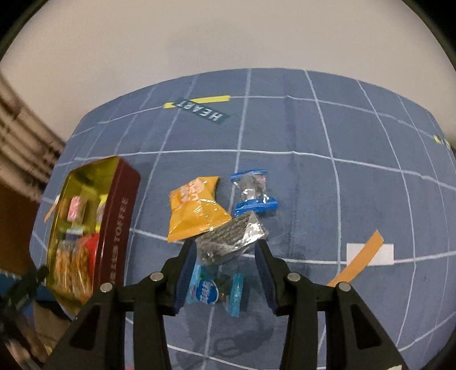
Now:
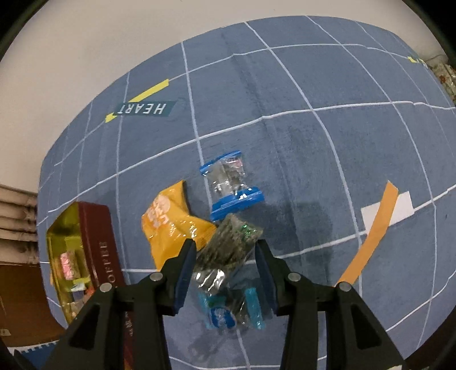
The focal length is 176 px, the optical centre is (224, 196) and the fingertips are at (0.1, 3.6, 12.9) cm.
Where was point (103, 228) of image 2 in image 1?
[129, 189]
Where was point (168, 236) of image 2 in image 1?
[191, 211]
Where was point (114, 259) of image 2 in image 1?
[127, 216]
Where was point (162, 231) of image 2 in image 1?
[188, 206]
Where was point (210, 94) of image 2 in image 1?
[259, 120]
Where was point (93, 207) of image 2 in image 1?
[130, 168]
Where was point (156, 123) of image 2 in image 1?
[208, 126]
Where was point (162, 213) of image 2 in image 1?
[195, 192]
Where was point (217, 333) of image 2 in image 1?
[193, 309]
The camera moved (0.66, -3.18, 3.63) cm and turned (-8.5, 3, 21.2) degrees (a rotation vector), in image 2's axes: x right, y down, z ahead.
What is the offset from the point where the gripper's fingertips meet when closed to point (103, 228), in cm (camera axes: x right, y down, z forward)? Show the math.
In image 1: (129, 189)
Lens distortion: too large to triangulate
Depth by eye ≈ 18.0 cm
Right of the camera ≈ -15.2 cm
Down from the camera ≈ 4.1 cm
Offset = (right, down, depth) − fingertips = (-15.2, 4.1, 18.0) − (0.1, 3.6, 12.9) = (-15.3, 0.5, 5.1) cm
Is that point where the fingertips would close? no
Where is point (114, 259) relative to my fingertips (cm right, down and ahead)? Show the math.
In image 1: (127, 216)
Lens distortion: too large to triangulate
Depth by eye ≈ 17.7 cm
Right of the camera ≈ -13.7 cm
Down from the camera ≈ 7.9 cm
Offset = (right, down, depth) − fingertips = (-13.7, 7.9, 17.7) − (0.1, 3.6, 12.9) = (-13.8, 4.3, 4.8) cm
Is that point where the fingertips would close? no
